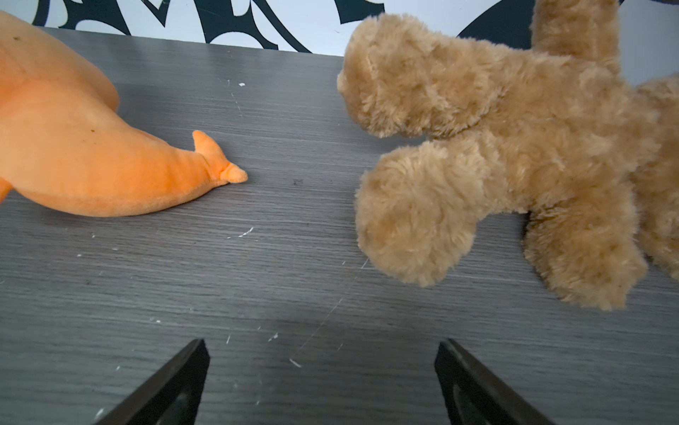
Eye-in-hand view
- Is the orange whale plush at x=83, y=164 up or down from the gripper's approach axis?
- up
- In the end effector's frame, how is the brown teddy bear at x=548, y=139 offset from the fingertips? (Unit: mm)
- right: 134 millimetres / up: 61 millimetres / forward: 87 millimetres
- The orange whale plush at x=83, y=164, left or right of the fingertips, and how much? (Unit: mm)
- left: 146 millimetres
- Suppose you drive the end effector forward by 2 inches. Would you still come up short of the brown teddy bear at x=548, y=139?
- yes
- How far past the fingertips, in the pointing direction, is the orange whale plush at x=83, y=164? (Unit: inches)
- about 2.9 inches
